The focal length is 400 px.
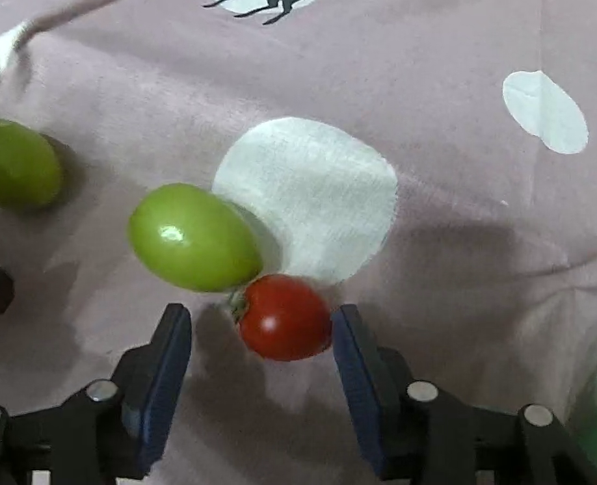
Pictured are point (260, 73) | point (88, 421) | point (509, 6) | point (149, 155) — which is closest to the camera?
point (88, 421)

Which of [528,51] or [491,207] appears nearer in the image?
[491,207]

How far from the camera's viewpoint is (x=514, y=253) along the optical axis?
12.8 cm

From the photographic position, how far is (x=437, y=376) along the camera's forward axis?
12.3 cm

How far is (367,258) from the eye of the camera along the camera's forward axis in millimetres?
145

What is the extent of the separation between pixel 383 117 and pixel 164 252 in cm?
12.0

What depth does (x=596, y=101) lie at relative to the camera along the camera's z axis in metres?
0.216

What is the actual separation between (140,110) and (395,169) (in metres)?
0.103

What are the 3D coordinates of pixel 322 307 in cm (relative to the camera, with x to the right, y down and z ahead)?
(0.8, 2.1, 12.4)

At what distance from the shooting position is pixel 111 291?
135 millimetres

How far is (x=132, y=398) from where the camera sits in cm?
7.5

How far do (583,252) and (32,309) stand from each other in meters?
0.247

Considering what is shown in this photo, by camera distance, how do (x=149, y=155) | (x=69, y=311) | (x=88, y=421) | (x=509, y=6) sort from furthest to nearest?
(x=509, y=6) > (x=149, y=155) > (x=69, y=311) > (x=88, y=421)

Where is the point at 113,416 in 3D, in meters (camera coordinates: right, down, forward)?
(-0.037, 0.037, 0.071)

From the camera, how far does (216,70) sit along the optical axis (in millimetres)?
180

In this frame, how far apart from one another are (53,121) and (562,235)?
0.248m

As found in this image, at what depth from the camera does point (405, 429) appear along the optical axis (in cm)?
7.5

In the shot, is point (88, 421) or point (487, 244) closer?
point (88, 421)

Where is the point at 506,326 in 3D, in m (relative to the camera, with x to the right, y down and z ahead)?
(0.071, 0.029, 0.121)

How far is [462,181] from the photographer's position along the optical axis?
6.71 inches

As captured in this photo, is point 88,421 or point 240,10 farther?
point 240,10

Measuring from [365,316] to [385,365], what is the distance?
0.046m

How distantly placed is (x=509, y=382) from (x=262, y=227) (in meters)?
0.104
